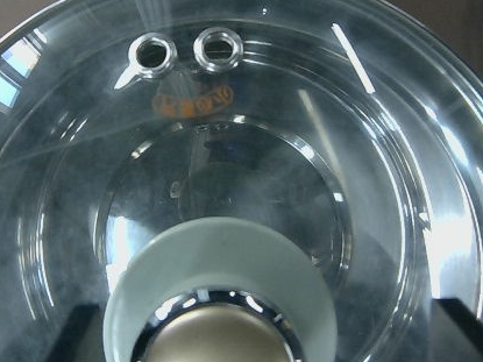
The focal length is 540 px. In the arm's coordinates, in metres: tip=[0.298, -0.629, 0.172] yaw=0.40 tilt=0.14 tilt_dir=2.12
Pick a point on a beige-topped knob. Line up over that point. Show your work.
Beige-topped knob: pixel (217, 348)
Where the gripper would land: (262, 311)
Gap right in the picture ≈ -0.012 m
Gap up in the picture ≈ 0.003 m
Picture right, in the arm's axes = (cos(yaw), sin(yaw)) = (cos(0.40), sin(0.40)) = (0.921, 0.389)
Picture up, in the arm's axes = (-sin(yaw), cos(yaw)) = (-0.389, 0.921)
Move = gap right · picture right + gap up · picture up = -0.012 · (0.921, 0.389) + 0.003 · (-0.389, 0.921) = (-0.012, -0.002) m
New position = tip + move = (0.298, -0.629) + (-0.012, -0.002) = (0.286, -0.631) m
Distance to move = √((-0.012)² + (-0.002)²) = 0.012 m
Already lined up (within 0.02 m)? 0.012 < 0.02, so yes
